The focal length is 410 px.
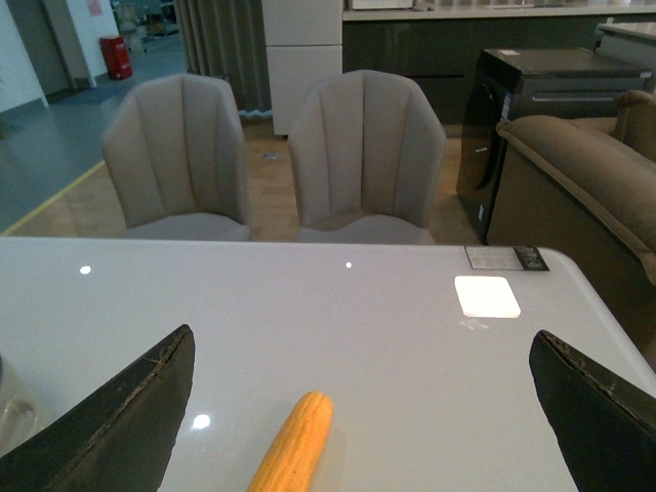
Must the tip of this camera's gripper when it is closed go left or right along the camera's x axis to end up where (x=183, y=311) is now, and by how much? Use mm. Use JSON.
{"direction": "left", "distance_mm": 236}

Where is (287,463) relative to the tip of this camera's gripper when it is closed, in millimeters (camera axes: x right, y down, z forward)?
(-45, 171, 269)

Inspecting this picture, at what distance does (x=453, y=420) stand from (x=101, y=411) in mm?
472

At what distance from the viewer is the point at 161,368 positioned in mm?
82

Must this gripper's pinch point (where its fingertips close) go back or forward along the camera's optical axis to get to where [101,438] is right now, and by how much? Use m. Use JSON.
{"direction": "back", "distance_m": 0.035}

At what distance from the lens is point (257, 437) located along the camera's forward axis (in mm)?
447

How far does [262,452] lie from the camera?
0.431m

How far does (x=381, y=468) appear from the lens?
41.9cm

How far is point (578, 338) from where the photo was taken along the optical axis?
1.924ft

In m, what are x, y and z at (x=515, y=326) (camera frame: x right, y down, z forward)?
(0.278, 0.113, 0.605)

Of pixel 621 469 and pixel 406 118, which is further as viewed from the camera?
pixel 406 118

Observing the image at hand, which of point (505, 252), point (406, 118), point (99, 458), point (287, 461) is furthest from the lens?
point (406, 118)

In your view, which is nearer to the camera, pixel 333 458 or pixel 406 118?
pixel 333 458

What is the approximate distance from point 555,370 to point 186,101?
1.250 m

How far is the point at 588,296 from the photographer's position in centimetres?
66.2

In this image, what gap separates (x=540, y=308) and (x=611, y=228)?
1.910 feet

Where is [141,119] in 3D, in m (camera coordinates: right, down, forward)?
(-0.534, -0.377, 1.162)

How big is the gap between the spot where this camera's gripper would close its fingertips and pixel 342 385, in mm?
436

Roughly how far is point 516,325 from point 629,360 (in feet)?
0.482

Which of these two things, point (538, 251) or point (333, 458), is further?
point (538, 251)

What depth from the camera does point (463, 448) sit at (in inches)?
17.36

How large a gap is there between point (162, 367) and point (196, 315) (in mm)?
582

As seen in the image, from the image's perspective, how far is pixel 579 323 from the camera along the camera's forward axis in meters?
0.612

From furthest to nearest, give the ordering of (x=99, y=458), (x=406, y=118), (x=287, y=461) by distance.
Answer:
(x=406, y=118) → (x=287, y=461) → (x=99, y=458)

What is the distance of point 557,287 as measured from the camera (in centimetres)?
68.0

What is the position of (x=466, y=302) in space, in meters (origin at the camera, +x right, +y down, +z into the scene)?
(0.220, 0.083, 0.648)

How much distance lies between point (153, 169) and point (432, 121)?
824 mm
